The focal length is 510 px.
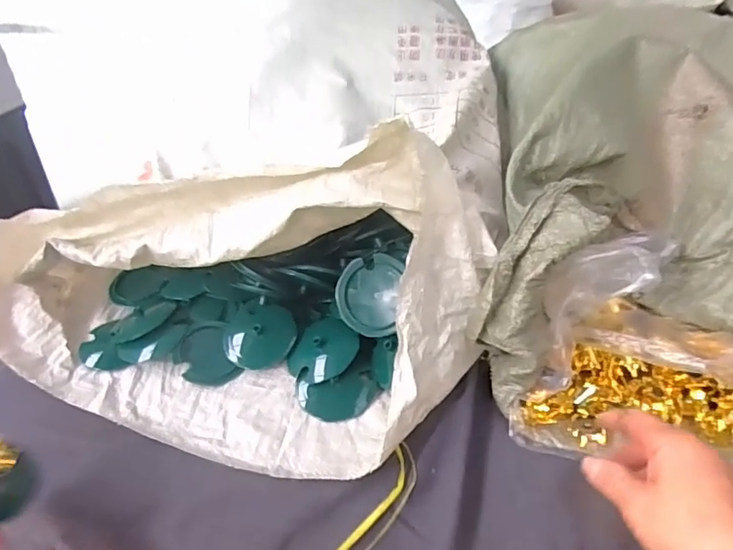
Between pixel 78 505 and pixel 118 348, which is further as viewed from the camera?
pixel 118 348

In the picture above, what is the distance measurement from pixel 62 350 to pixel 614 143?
593 millimetres

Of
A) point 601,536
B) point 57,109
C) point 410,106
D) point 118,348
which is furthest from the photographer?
point 57,109

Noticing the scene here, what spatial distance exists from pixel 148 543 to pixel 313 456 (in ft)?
0.488

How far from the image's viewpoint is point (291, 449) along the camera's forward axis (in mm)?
437

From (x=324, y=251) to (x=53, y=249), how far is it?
29.9 centimetres

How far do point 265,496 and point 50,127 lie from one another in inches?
61.06

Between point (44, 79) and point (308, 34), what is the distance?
1.127 meters

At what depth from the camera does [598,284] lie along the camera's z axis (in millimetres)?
435

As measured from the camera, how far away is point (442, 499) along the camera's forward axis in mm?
392

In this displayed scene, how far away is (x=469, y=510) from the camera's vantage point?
0.388m

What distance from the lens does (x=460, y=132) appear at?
643mm

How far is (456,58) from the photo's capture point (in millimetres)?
745

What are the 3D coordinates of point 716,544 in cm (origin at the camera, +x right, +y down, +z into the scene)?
(17.7, 13.7, 27.4)

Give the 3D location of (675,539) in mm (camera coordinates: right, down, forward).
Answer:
(164, 141, 286)

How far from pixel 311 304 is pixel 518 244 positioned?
23.1 centimetres

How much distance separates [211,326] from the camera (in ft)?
1.738

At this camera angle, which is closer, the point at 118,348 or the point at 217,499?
the point at 217,499

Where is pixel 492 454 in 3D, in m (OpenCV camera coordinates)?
(0.103, 0.149, 0.432)

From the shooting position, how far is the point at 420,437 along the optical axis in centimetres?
43.8

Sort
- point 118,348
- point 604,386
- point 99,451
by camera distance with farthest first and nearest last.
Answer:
point 118,348, point 604,386, point 99,451

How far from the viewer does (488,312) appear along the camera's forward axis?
17.32 inches
